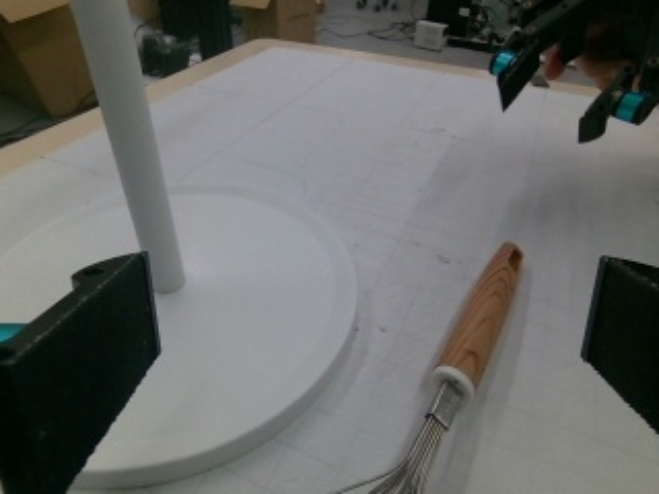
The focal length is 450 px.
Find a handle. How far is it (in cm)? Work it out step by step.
Position in the image: (484, 309)
Edges: (462, 307), (504, 324)
Size in the image = sqrt((504 - 462)^2 + (324 - 307)^2) = 45 px
True size: about 2.2 cm
Distance = focal length * true size / size in the image = 450 * 2.2 / 45 = 22.0 cm
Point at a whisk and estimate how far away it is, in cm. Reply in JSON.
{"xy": [460, 369], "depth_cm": 19.2}
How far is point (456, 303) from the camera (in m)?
0.255
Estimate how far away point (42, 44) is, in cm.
175.1
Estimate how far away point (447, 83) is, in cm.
56.0
